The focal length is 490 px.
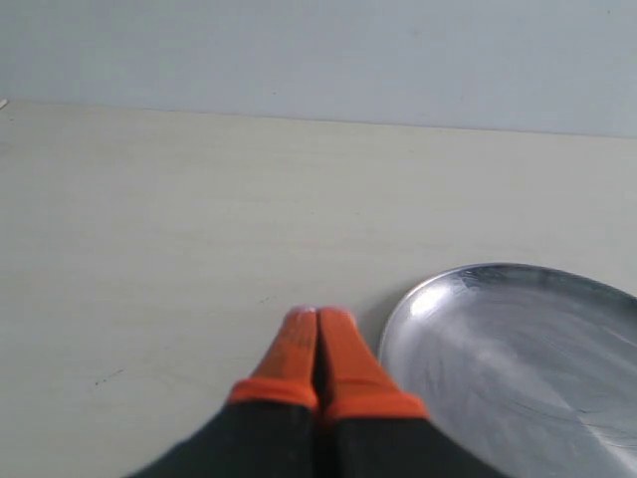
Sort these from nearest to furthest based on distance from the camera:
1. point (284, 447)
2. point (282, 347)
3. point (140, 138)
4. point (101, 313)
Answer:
point (284, 447) → point (282, 347) → point (101, 313) → point (140, 138)

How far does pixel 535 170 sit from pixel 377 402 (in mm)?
582

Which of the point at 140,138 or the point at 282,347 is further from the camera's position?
the point at 140,138

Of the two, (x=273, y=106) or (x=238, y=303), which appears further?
(x=273, y=106)

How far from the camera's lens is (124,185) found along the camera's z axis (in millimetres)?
501

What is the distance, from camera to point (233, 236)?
443 millimetres

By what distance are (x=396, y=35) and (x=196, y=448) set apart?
615 mm

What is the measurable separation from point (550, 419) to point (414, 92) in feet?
1.484

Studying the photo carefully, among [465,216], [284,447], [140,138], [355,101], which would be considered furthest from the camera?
[355,101]

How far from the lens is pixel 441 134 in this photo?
664 millimetres

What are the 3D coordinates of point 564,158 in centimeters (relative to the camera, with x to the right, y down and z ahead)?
(31.5, -7.3, 62.6)

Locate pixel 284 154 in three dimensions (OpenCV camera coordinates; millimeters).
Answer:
(-38, -74, 582)

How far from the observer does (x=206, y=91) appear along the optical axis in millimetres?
647

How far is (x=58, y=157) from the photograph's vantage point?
537 millimetres

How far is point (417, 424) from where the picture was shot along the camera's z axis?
0.073m

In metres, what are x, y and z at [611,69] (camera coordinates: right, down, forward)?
(0.383, -0.191, 0.642)

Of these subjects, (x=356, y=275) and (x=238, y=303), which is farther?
(x=356, y=275)

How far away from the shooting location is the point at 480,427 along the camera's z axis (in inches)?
11.93

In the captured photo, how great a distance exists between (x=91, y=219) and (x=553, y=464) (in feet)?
1.327

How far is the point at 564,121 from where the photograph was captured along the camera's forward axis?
68.6cm

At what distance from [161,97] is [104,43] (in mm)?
90

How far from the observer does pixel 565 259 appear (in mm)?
451

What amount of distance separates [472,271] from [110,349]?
0.279 metres
